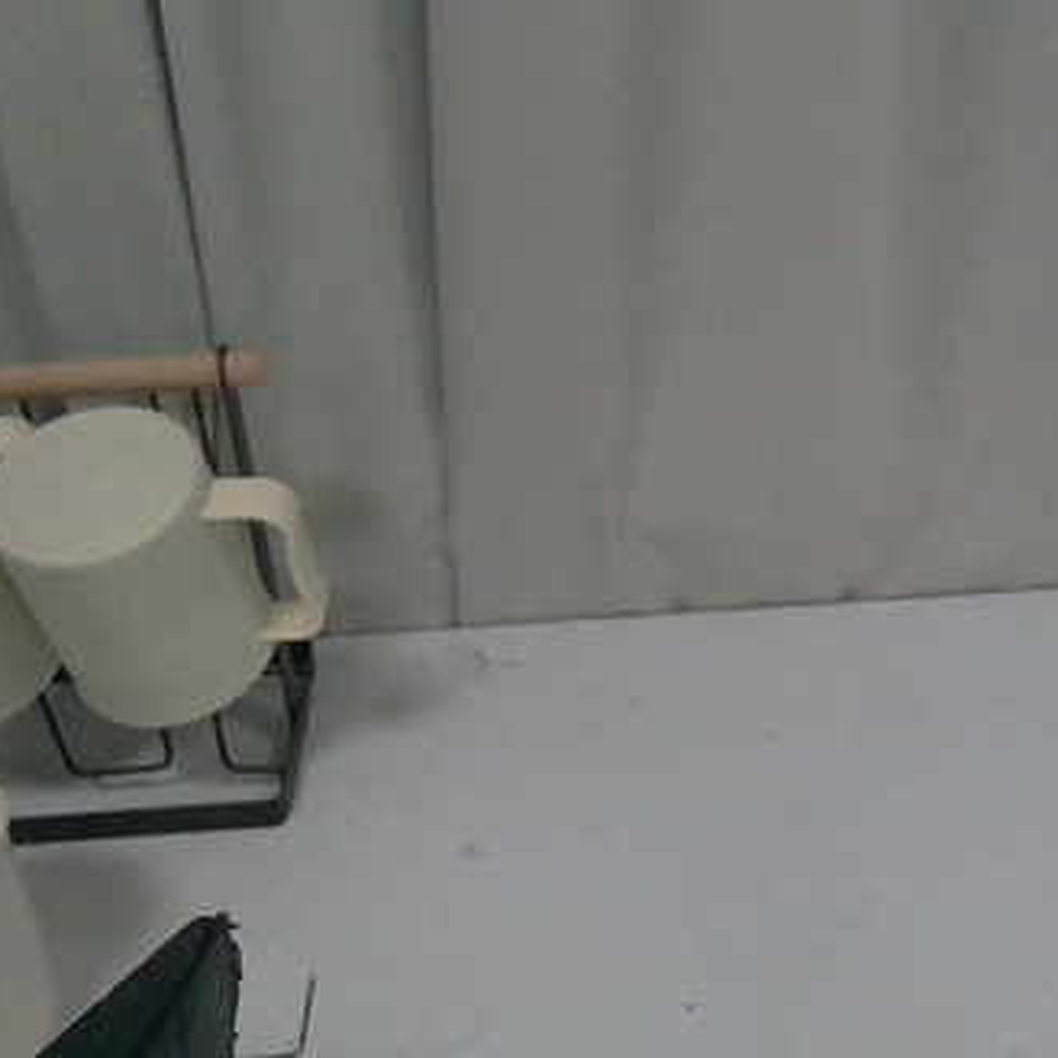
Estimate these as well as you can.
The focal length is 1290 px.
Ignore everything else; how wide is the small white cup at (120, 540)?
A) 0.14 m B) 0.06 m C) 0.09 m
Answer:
C)
